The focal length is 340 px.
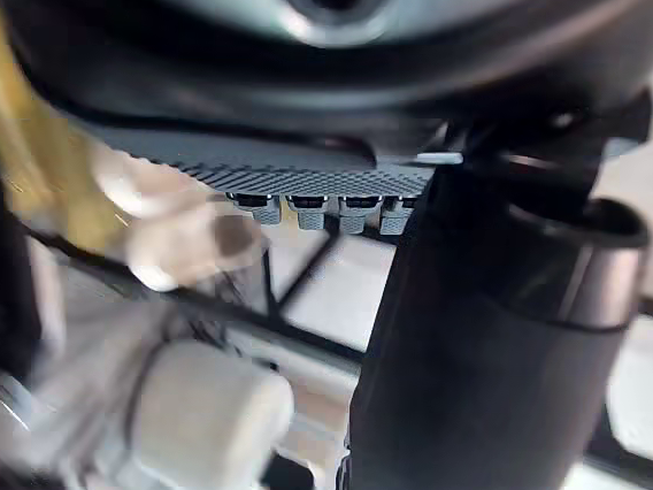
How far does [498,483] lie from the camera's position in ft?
0.172

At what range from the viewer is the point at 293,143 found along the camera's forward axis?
0.170 ft

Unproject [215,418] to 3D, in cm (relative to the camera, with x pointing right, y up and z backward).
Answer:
(-31.4, -49.1, -95.9)

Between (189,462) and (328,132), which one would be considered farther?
(189,462)

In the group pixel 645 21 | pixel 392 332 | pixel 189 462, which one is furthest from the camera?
pixel 189 462

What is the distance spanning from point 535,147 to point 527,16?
1.5 cm

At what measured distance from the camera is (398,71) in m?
0.042

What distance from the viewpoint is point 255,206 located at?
0.131 meters

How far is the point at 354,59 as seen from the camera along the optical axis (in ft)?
0.137

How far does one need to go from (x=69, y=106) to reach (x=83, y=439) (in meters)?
1.171

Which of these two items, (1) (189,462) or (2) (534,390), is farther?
(1) (189,462)

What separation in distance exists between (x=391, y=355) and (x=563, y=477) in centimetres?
3.2

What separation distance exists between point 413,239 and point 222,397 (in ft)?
3.462

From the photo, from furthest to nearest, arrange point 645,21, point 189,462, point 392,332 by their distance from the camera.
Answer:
point 189,462 > point 392,332 > point 645,21

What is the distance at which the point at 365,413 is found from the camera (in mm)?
68

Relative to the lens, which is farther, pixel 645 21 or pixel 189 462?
pixel 189 462

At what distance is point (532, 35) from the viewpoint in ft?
0.125

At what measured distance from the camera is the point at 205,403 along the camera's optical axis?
38.59 inches

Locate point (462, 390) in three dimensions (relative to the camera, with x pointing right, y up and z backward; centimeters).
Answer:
(2.1, -2.2, -5.0)

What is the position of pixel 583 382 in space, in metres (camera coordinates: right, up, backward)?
(0.035, -0.019, -0.044)

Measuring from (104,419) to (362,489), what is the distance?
3.797ft

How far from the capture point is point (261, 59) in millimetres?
43

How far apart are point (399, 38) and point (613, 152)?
32mm
